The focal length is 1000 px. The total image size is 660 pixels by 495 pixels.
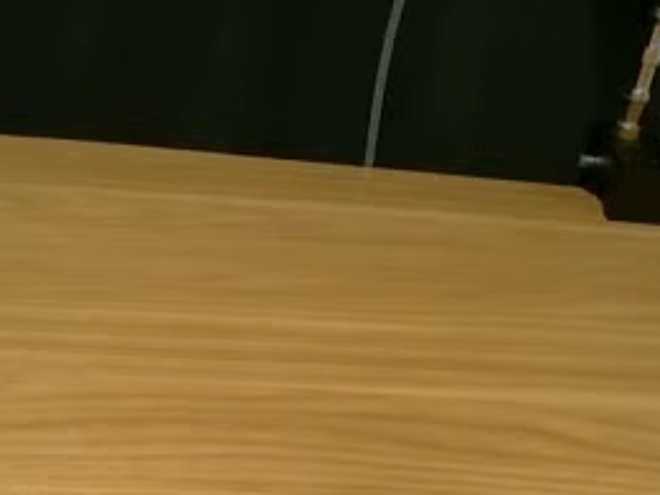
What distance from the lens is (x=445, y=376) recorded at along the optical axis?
1.398ft

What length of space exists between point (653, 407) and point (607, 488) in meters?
0.068

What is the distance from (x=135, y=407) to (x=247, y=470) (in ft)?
0.179

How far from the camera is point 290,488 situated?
34.5cm

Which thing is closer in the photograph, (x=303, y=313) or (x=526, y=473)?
(x=526, y=473)

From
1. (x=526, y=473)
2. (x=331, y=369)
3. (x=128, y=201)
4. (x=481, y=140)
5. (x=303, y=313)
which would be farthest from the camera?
(x=481, y=140)

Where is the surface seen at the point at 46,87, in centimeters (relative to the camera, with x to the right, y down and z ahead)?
(-18.6, -10.4, 66.0)

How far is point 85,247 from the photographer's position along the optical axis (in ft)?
1.593

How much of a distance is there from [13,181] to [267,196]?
140 mm

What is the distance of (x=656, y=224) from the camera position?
610 millimetres

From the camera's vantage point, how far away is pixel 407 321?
466 mm

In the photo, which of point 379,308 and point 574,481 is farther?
point 379,308

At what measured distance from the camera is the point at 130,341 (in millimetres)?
417

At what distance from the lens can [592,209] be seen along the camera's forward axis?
24.30 inches

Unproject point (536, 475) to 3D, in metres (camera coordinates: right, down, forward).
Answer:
(0.078, 0.086, 0.371)

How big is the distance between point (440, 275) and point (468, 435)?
13.6cm

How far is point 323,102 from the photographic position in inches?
26.93

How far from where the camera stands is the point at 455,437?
38.6 cm

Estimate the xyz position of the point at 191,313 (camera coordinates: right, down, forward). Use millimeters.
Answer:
(-62, 30, 444)

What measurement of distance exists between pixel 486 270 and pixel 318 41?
221 mm

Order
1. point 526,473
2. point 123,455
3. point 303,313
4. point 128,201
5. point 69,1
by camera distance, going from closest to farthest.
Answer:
point 123,455
point 526,473
point 303,313
point 128,201
point 69,1

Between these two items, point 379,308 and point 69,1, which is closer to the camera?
point 379,308

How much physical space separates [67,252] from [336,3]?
0.889 feet
